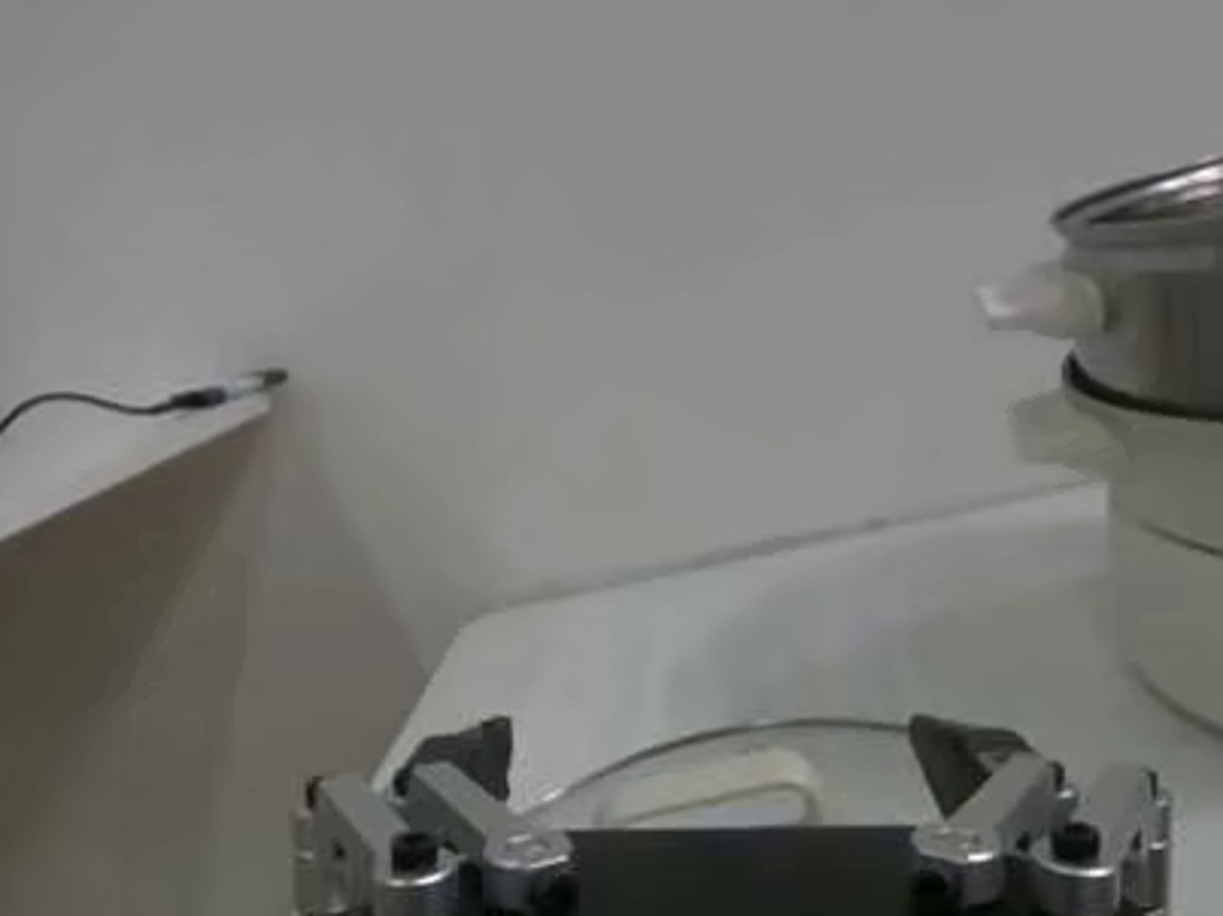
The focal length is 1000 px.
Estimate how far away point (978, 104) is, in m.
0.66
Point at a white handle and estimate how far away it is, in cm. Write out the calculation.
Location: (1048, 304)
Edges: (978, 301), (1103, 301)
Size in pixels = 1103 - 978 = 125 px
Actual size ≈ 5.2 cm
Distance = focal length × actual size / size in pixels = 1000 × 5.2 / 125 = 41.6 cm
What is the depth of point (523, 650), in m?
0.69
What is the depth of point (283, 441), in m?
0.77
